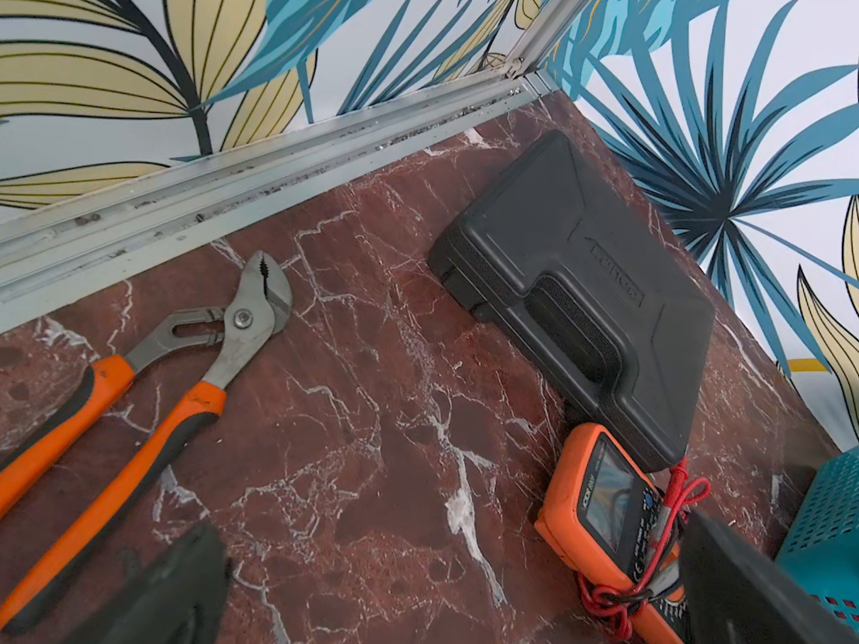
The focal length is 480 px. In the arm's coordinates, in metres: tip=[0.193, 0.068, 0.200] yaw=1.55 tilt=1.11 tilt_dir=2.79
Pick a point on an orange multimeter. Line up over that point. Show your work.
Orange multimeter: at (601, 511)
Going straight down, the gripper lands at: (237, 562)
Offset right in the picture ≈ 0.204 m
Offset up in the picture ≈ 0.027 m
Picture right, in the arm's axes = (cos(yaw), sin(yaw)) = (cos(1.55), sin(1.55)) = (0.021, 1.000)
Picture up, in the arm's axes = (-sin(yaw), cos(yaw)) = (-1.000, 0.021)
Move = offset right · picture right + offset up · picture up = 0.204 · (0.021, 1.000) + 0.027 · (-1.000, 0.021) = (-0.023, 0.205) m
Target = tip + move = (0.193, 0.068) + (-0.023, 0.205) = (0.170, 0.273) m
Length of the move = √((-0.023)² + 0.205²) = 0.206 m
Already lined up (within 0.02 m)? 0.206 ≥ 0.02, so no
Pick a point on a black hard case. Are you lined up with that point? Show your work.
Black hard case: at (553, 263)
Going straight down, the gripper lands at: (237, 562)
Offset right in the picture ≈ 0.169 m
Offset up in the picture ≈ 0.183 m
Picture right, in the arm's axes = (cos(yaw), sin(yaw)) = (cos(1.55), sin(1.55)) = (0.021, 1.000)
Picture up, in the arm's axes = (-sin(yaw), cos(yaw)) = (-1.000, 0.021)
Move = offset right · picture right + offset up · picture up = 0.169 · (0.021, 1.000) + 0.183 · (-1.000, 0.021) = (-0.179, 0.173) m
Target = tip + move = (0.193, 0.068) + (-0.179, 0.173) = (0.014, 0.241) m
Length of the move = √((-0.179)² + 0.173²) = 0.249 m
Lined up (within 0.02 m)? 0.249 ≥ 0.02, so no
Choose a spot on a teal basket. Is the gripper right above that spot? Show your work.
Teal basket: at (833, 556)
Going straight down, the gripper lands at: (237, 562)
Offset right in the picture ≈ 0.436 m
Offset up in the picture ≈ 0.007 m
Picture right, in the arm's axes = (cos(yaw), sin(yaw)) = (cos(1.55), sin(1.55)) = (0.021, 1.000)
Picture up, in the arm's axes = (-sin(yaw), cos(yaw)) = (-1.000, 0.021)
Move = offset right · picture right + offset up · picture up = 0.436 · (0.021, 1.000) + 0.007 · (-1.000, 0.021) = (0.002, 0.436) m
Target = tip + move = (0.193, 0.068) + (0.002, 0.436) = (0.195, 0.504) m
Length of the move = √(0.002² + 0.436²) = 0.436 m
Lined up (within 0.02 m)? 0.436 ≥ 0.02, so no
